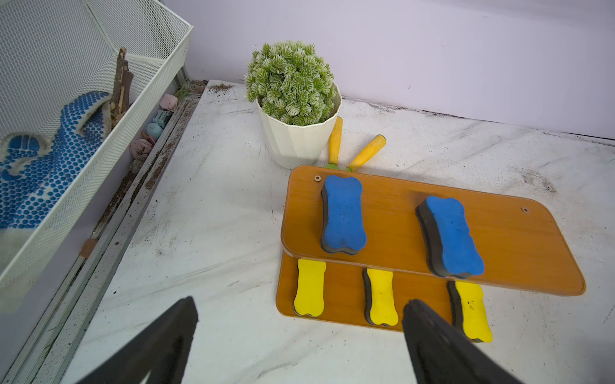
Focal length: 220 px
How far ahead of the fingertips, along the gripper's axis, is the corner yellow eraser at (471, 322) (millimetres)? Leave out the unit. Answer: 118
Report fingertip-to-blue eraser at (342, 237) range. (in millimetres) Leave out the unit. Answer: 98
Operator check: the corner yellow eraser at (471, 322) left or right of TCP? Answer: right
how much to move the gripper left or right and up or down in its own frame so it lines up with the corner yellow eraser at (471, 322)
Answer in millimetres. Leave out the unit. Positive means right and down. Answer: 224, 189
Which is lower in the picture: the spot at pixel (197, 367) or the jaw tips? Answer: the spot at pixel (197, 367)
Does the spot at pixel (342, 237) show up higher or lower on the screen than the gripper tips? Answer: higher
